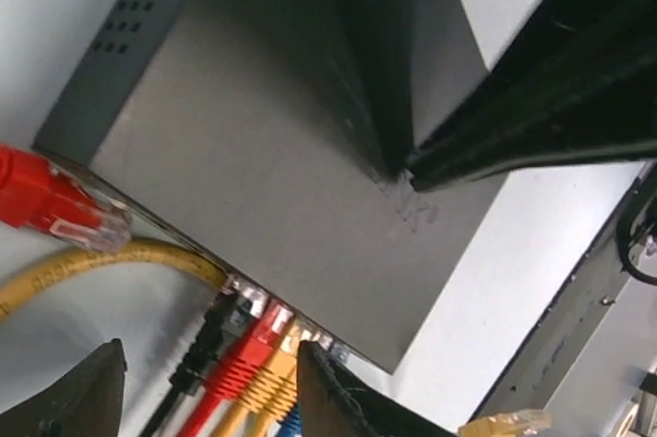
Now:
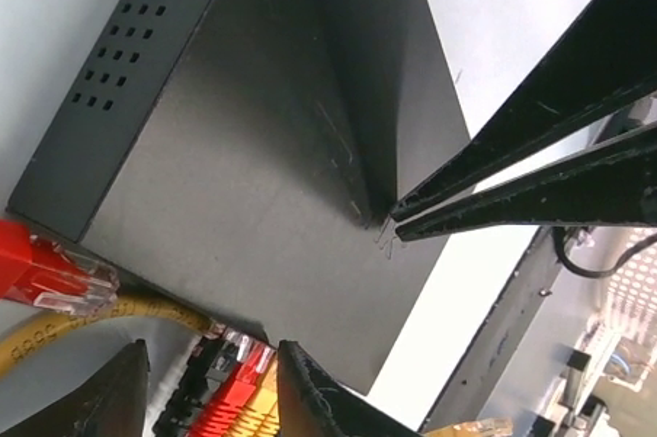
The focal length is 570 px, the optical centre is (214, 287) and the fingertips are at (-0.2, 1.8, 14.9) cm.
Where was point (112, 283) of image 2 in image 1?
[126, 221]
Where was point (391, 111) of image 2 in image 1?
[405, 69]
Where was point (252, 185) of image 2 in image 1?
[262, 132]
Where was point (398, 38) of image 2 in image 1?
out of view
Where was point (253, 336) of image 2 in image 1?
[268, 292]
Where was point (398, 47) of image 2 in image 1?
[411, 6]
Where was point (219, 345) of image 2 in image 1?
[234, 299]
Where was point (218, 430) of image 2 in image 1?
[234, 388]
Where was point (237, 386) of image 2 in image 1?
[253, 344]
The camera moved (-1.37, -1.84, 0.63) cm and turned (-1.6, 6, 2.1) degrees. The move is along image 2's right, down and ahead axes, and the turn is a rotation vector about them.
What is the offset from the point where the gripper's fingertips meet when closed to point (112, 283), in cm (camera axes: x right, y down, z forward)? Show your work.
Same point in image 1: (126, 221)
Lens distortion: small
Corrected for the turn = (126, 221) rotated by (1.6, -6, -2.1) degrees = (60, 208)
Disparity in y = 208 - 283 = -75 px
Pixels from centre = 208 - 287 = -79 px
Depth = (focal length * move down - pixels from centre * move ahead) / disparity = (570 * (-1.84) - (-79) * 0.63) / (-75) = (-1048.8 - (-49.77)) / (-75) = -999.03 / (-75) = 13.3 cm
Right of the camera = (x - centre x) * depth / focal length = (112 - 214) * 13.3 / 570 = -2.4 cm
Down from the camera = (y - centre y) * depth / focal length = (283 - 287) * 13.3 / 570 = -0.1 cm
Offset = (right, down, depth) - fingertips = (-2.4, -0.1, 13.3) - (-0.2, 1.8, 14.9) = (-2.2, -1.9, -1.6) cm
Would closing now pinch that exact spot? no
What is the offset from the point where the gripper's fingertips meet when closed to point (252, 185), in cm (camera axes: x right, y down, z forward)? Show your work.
Same point in image 1: (262, 132)
Lens distortion: small
Corrected for the turn = (262, 132) rotated by (1.6, -6, -2.1) degrees = (196, 115)
Disparity in y = 115 - 185 = -70 px
Pixels from centre = 115 - 287 = -172 px
Depth = (focal length * move down - pixels from centre * move ahead) / disparity = (570 * (-1.84) - (-172) * 0.63) / (-70) = (-1048.8 - (-108.36)) / (-70) = -940.44 / (-70) = 13.4 cm
Right of the camera = (x - centre x) * depth / focal length = (252 - 214) * 13.4 / 570 = 0.9 cm
Down from the camera = (y - centre y) * depth / focal length = (185 - 287) * 13.4 / 570 = -2.4 cm
Offset = (right, down, depth) - fingertips = (0.9, -2.4, 13.4) - (-0.2, 1.8, 14.9) = (1.1, -4.2, -1.5) cm
Would closing now pinch that exact spot? no
